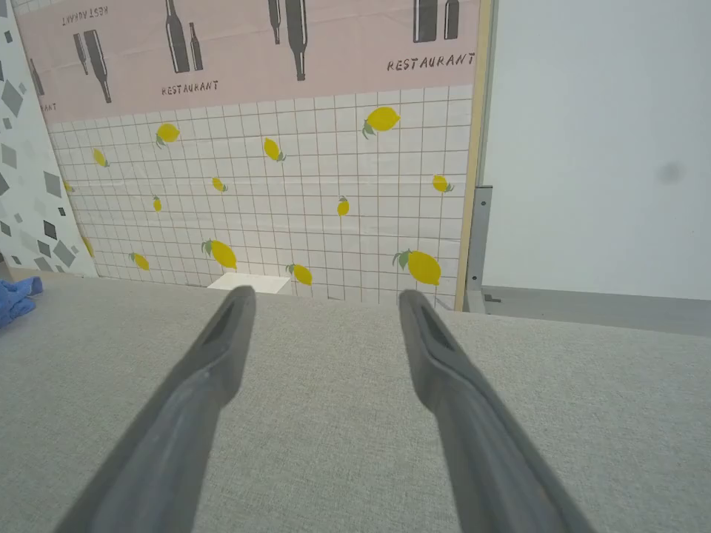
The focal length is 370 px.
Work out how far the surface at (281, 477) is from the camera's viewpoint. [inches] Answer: 9.2 inches
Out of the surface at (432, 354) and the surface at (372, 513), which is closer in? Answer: the surface at (432, 354)
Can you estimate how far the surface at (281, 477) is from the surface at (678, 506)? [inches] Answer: 9.2 inches
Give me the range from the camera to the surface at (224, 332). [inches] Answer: 3.5 inches
